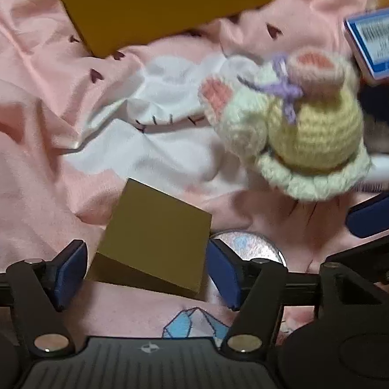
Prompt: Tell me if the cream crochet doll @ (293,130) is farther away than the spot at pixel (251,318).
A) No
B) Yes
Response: B

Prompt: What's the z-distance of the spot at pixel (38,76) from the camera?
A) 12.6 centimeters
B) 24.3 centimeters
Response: B

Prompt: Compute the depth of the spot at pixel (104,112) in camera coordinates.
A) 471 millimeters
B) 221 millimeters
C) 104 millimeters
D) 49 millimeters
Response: B

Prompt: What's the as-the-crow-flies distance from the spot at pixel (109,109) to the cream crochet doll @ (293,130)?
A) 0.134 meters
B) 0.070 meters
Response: A

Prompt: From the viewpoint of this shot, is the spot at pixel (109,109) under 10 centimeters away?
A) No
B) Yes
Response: A

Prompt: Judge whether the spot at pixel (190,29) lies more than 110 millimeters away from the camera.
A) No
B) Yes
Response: B

